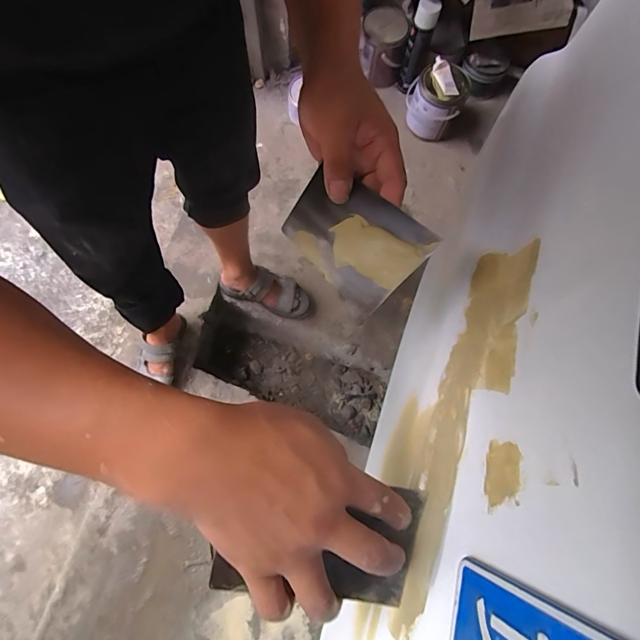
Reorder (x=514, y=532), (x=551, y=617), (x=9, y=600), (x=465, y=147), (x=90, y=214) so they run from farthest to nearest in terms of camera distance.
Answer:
(x=465, y=147)
(x=9, y=600)
(x=90, y=214)
(x=514, y=532)
(x=551, y=617)

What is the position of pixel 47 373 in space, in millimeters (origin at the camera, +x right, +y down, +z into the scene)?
(-134, 26, 194)

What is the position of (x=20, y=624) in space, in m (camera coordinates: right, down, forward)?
(-0.645, 0.658, 0.851)

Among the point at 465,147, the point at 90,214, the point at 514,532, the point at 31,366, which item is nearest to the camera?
the point at 31,366

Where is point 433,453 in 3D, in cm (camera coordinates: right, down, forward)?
(8.4, 9.9, 29.2)

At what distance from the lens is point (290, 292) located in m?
1.080

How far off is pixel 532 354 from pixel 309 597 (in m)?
0.190

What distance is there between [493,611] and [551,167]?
0.294 m

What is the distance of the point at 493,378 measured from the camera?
27.6cm

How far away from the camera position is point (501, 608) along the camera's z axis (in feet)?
0.668

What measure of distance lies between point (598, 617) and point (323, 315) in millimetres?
963

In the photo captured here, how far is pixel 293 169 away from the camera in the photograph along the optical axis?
126.3cm

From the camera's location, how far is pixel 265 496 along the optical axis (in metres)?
0.204

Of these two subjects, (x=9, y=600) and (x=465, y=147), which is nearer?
(x=9, y=600)

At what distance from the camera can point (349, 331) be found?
1.106 meters

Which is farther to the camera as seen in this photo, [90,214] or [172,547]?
[172,547]

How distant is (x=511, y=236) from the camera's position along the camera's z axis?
31.8 cm

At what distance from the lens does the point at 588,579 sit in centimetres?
16.8

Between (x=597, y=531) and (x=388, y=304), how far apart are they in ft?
3.197

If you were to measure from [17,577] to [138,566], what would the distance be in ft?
0.888

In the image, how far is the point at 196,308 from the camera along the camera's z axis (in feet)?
3.581

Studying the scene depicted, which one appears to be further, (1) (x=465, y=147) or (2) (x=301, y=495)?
(1) (x=465, y=147)

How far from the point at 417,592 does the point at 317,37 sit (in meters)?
0.400
